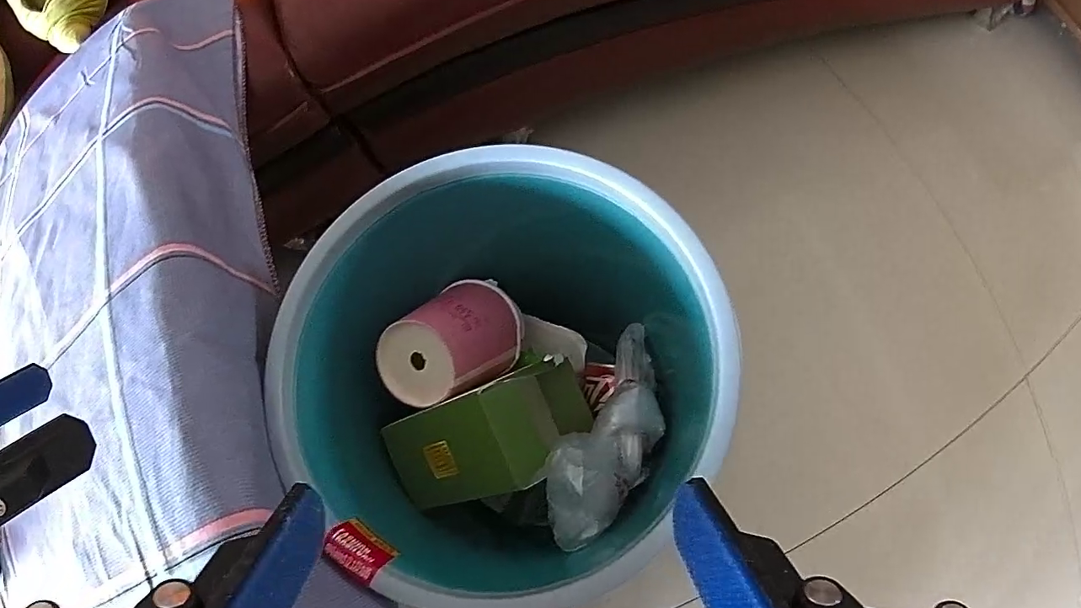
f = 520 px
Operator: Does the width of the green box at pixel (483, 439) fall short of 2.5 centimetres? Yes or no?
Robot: no
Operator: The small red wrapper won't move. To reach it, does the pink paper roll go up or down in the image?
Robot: down
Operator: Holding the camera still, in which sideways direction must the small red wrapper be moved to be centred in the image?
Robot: right
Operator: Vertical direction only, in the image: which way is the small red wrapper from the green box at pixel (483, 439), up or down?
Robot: down
